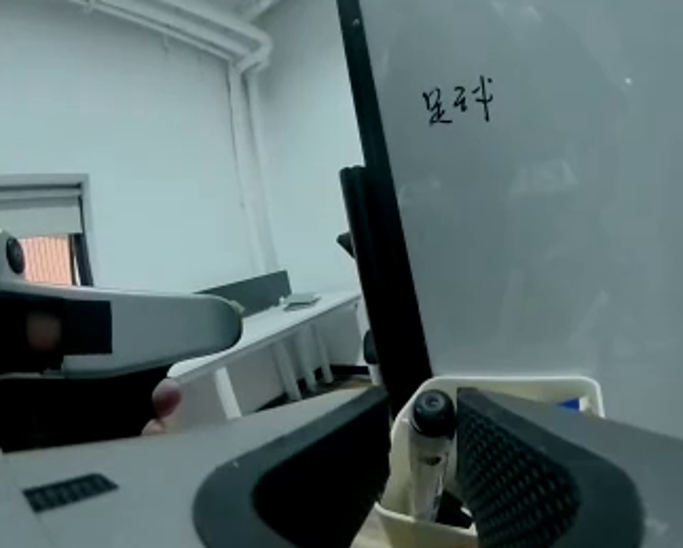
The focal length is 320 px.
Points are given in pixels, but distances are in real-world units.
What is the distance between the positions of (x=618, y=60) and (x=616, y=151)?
5.5 centimetres

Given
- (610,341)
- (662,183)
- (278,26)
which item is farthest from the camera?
(278,26)

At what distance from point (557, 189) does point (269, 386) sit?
2741mm

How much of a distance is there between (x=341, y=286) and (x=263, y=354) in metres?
0.835

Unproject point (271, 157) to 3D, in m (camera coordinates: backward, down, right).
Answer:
(-2.657, -0.978, -0.621)

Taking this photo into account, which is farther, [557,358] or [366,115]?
[366,115]

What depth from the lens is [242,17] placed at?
221.9cm

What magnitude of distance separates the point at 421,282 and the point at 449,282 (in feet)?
0.066

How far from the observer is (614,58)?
112mm

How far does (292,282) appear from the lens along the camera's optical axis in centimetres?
281.0

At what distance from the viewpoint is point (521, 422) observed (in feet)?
0.246

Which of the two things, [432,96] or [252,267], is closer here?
[432,96]

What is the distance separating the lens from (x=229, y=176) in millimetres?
2481

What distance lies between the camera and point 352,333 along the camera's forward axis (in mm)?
2645

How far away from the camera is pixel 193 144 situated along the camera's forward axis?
2244 millimetres

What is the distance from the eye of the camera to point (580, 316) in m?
0.158

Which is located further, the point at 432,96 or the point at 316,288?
the point at 316,288

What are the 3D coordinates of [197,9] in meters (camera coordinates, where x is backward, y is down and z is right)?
(-1.804, -1.795, -1.116)

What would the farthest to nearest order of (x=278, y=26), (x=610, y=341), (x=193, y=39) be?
(x=278, y=26) > (x=193, y=39) > (x=610, y=341)

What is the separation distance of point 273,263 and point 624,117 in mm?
2700

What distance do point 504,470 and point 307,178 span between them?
258.1 cm

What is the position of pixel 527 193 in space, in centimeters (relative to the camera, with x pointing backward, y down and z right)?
(-16.3, -4.7, 10.9)

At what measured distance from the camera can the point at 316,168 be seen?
2.443 meters
